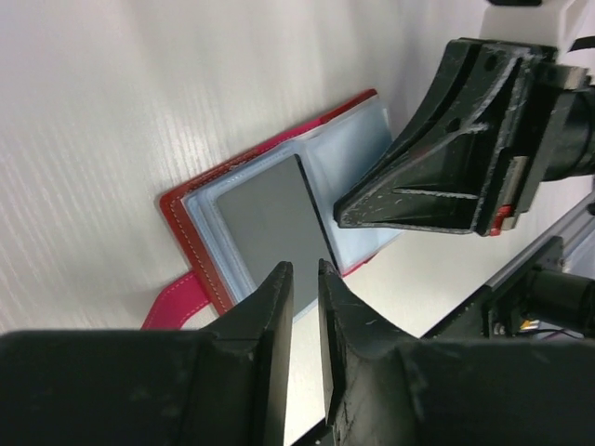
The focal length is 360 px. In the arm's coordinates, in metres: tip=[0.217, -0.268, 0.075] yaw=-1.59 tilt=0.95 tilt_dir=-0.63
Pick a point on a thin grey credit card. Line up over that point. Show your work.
Thin grey credit card: pixel (270, 214)
Spot straight below the gripper: (239, 248)
Offset right in the picture ~ 0.020 m
Offset up in the picture ~ 0.017 m
Picture right, in the arm's axes = (cos(yaw), sin(yaw)) = (cos(-1.59), sin(-1.59)) = (-0.019, -1.000)
Picture up, in the arm's axes = (-sin(yaw), cos(yaw)) = (1.000, -0.019)
Move = offset right * picture right + offset up * picture up = 0.020 * (-0.019, -1.000) + 0.017 * (1.000, -0.019) = (0.017, -0.020) m
Target = tip + move = (0.217, -0.268) + (0.017, -0.020) = (0.234, -0.288) m
Length of the move = sqrt(0.017**2 + (-0.020)**2) = 0.026 m
Lined up before moving (within 0.02 m)? 0.026 >= 0.02, so no
